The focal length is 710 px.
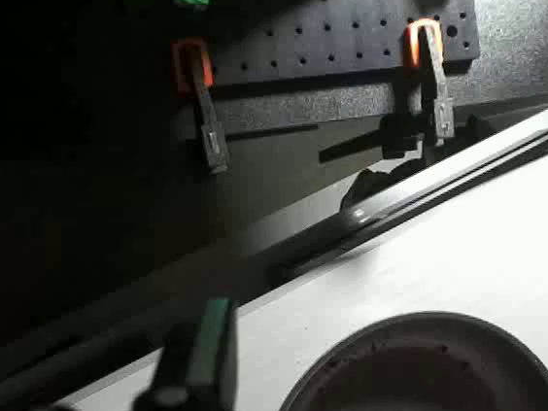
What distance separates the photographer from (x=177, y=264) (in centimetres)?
150.0

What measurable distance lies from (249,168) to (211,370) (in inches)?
58.35

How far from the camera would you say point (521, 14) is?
0.67 metres

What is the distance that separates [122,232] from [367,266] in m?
0.95

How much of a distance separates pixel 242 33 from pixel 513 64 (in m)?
0.26

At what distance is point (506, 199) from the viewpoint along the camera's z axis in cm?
72.1

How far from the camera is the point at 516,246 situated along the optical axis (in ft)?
2.37

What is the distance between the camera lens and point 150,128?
595 millimetres

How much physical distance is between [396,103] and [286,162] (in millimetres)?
984

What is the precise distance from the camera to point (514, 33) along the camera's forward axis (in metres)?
0.66

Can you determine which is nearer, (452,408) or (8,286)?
(452,408)

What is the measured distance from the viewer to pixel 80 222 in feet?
5.00

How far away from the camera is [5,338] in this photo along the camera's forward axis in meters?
1.48

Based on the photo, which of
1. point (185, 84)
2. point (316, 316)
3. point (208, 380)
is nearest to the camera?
point (208, 380)

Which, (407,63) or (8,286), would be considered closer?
(407,63)

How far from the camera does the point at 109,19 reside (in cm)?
58.8

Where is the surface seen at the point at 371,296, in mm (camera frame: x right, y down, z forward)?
(95, 89, 687)

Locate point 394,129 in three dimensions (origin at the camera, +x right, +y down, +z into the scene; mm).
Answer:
(114, -71, 671)

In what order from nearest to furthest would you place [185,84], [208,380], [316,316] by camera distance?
1. [208,380]
2. [185,84]
3. [316,316]

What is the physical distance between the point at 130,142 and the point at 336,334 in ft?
0.86

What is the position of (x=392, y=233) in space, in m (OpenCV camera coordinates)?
(0.116, 0.028, 0.695)

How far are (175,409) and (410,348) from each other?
586 millimetres
